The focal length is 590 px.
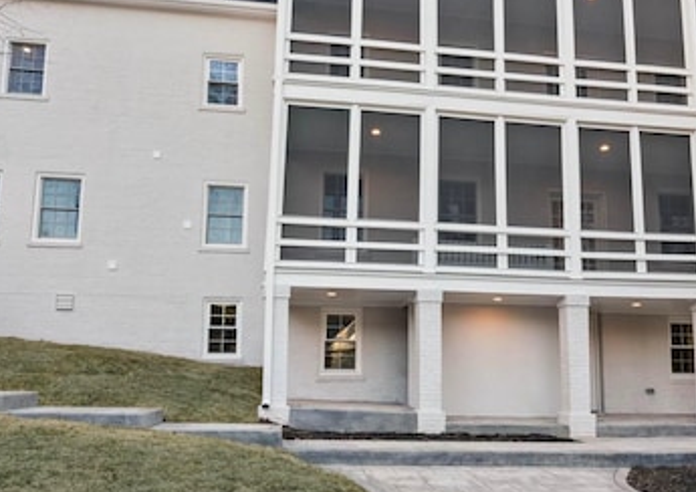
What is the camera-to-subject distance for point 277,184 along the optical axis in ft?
33.1

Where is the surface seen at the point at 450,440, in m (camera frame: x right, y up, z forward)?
(1.56, -2.94, 8.64)

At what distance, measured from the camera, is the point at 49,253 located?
39.9 ft

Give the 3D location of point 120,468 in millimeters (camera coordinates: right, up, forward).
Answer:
(-1942, -1923, 5069)

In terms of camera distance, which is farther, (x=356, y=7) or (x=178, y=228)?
(x=178, y=228)

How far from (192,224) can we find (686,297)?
9659 millimetres

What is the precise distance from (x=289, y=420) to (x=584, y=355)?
503 centimetres

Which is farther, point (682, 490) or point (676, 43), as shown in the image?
point (676, 43)

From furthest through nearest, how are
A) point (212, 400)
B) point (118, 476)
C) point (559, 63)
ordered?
1. point (559, 63)
2. point (212, 400)
3. point (118, 476)

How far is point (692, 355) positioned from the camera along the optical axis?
11.5 m

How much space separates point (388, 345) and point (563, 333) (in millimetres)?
3283

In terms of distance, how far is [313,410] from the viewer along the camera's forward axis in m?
9.12

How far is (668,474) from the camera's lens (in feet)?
20.4

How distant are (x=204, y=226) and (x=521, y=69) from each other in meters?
7.38

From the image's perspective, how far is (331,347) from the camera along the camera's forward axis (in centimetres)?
1131

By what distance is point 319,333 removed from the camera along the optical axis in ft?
37.0

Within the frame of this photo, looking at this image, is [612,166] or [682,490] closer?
[682,490]

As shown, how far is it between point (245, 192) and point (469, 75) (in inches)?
206

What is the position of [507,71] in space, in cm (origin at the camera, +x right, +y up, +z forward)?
(323, 348, 1193)

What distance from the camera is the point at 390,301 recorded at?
1096 centimetres

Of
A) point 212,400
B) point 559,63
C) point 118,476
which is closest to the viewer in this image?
point 118,476

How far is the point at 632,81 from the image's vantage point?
11007 millimetres

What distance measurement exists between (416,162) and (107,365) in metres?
6.60
